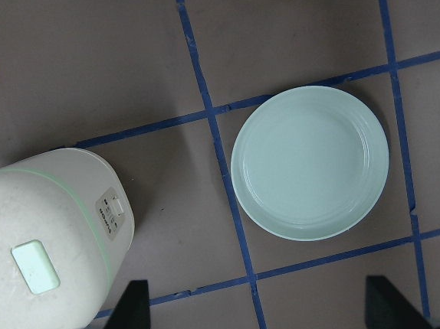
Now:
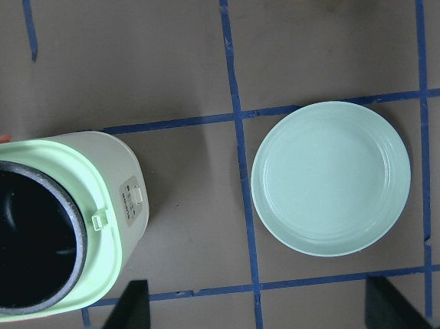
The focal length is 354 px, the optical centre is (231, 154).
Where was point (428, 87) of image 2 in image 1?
[397, 59]
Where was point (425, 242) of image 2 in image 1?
[411, 213]
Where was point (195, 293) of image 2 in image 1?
[193, 292]
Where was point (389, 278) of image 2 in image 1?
[380, 252]
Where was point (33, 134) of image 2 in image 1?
[5, 158]
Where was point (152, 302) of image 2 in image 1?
[151, 307]
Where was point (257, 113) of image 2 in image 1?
[229, 107]
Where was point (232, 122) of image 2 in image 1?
[205, 120]
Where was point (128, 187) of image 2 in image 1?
[105, 201]
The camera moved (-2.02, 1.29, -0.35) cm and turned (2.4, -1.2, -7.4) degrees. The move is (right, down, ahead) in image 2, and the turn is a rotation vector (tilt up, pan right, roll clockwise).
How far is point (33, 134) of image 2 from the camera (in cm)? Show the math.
Same point in image 1: (5, 158)
Lens distortion: small
With the camera's turn undone = (5, 158) rotated by (-2.4, 1.2, 7.4) degrees = (16, 144)
Shift in x = 16 - 33 = -17 px
Pixels from centre = 16 - 231 = -215 px
Depth = (focal length * move right - pixels from centre * move ahead) / shift = (354 * (-2.02) - (-215) * (-0.35)) / (-17) = (-715.08 - 75.25) / (-17) = -790.33 / (-17) = 46.5 cm
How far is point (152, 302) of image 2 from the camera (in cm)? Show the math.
Same point in image 1: (151, 307)
Lens distortion: small
With the camera's turn undone = (151, 307) rotated by (-2.4, 1.2, 7.4) degrees = (137, 313)
Shift in x = 137 - 152 = -15 px
Pixels from centre = 137 - 231 = -94 px
Depth = (focal length * move right - pixels from centre * move ahead) / shift = (354 * (-2.02) - (-94) * (-0.35)) / (-15) = (-715.08 - 32.9) / (-15) = -747.98 / (-15) = 49.9 cm
